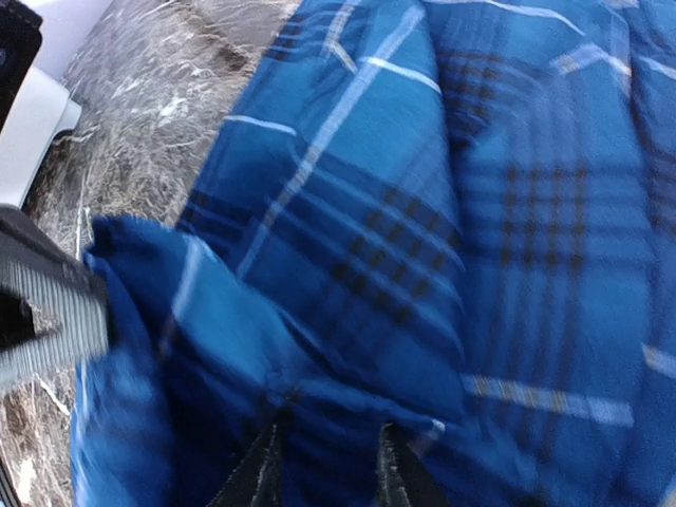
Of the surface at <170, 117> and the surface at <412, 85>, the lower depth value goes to the surface at <412, 85>.
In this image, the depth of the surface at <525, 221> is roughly eleven centimetres.
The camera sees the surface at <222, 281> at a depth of eleven centimetres.
